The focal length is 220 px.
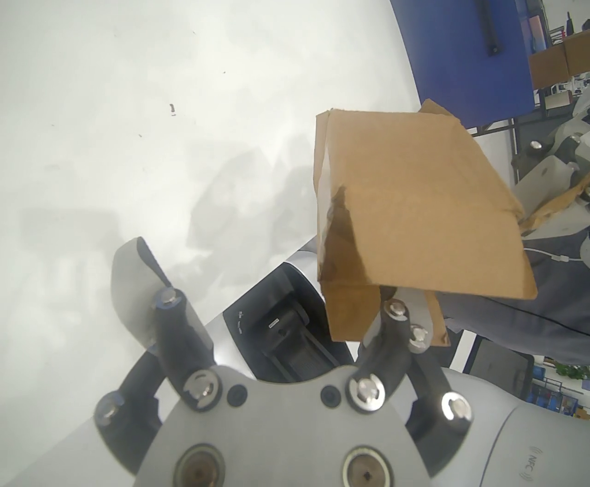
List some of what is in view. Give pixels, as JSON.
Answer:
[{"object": "carton", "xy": [404, 202]}]

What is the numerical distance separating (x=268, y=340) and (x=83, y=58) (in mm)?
737

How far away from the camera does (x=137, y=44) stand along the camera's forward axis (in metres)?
0.194

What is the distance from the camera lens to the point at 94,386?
0.633ft

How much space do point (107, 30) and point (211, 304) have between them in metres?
0.286

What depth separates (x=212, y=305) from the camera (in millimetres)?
253

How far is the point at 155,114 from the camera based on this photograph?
209 mm

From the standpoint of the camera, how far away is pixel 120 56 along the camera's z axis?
188 mm

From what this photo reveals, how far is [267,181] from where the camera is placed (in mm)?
283

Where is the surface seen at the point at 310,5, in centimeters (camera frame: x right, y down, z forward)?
(3.5, -35.4, 30.5)

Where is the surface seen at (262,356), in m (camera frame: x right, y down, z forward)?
(-0.076, 0.352, 0.684)

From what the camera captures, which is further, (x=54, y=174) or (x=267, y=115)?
(x=267, y=115)

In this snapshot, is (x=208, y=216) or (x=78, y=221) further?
(x=208, y=216)

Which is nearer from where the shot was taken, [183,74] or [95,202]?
[95,202]

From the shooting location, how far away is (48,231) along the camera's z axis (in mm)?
170

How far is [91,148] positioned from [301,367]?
2.548ft

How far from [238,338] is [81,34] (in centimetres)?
64.2

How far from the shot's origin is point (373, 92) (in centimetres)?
39.3
